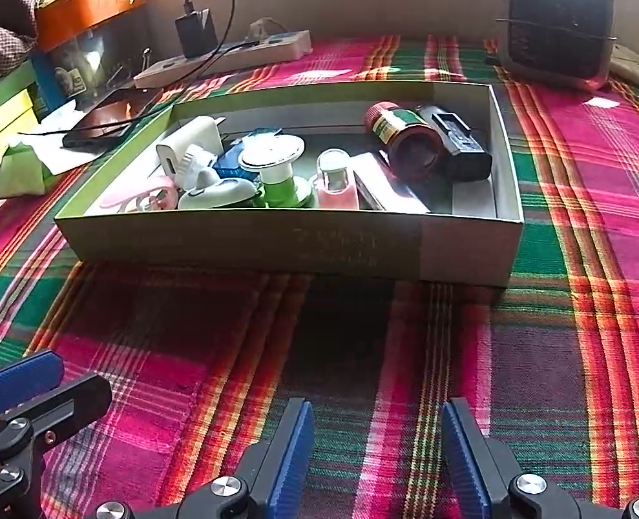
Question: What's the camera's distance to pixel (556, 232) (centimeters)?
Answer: 17.2 cm

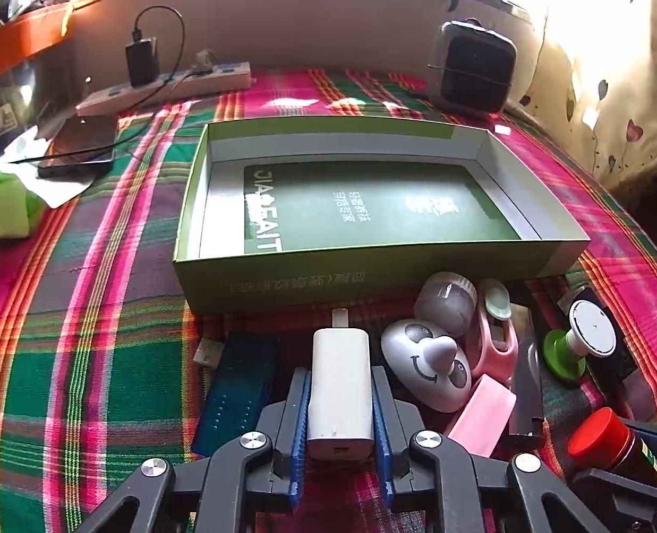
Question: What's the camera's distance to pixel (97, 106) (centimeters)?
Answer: 32.7 cm

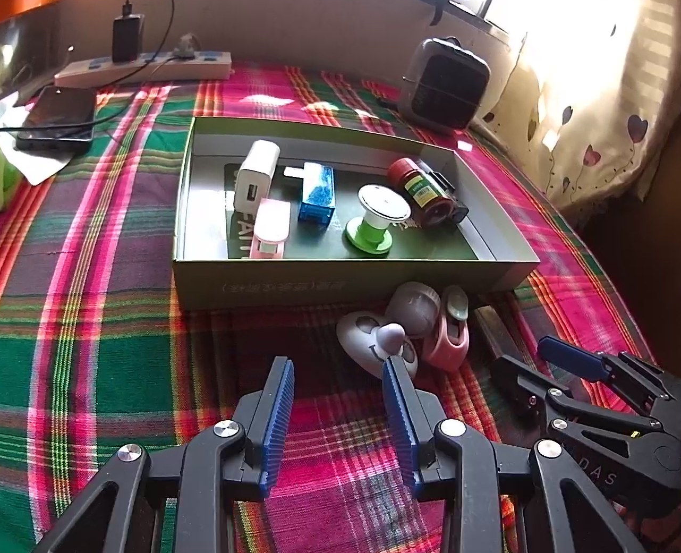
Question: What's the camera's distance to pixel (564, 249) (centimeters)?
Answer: 33.6 cm

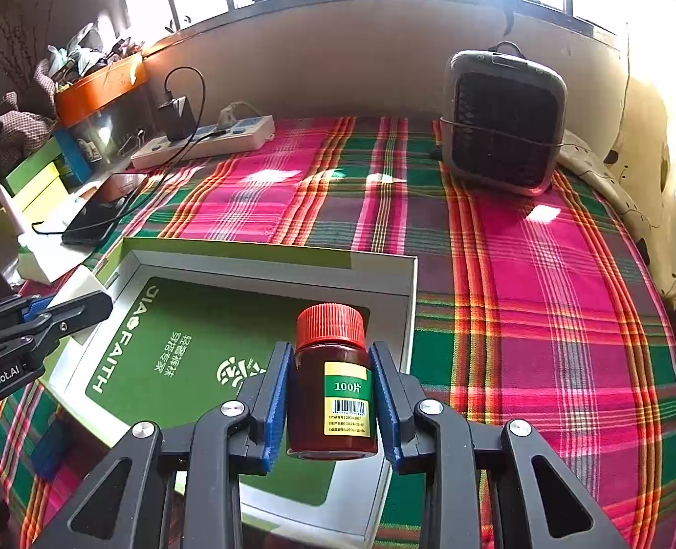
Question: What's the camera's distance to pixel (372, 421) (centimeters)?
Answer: 9.0 cm

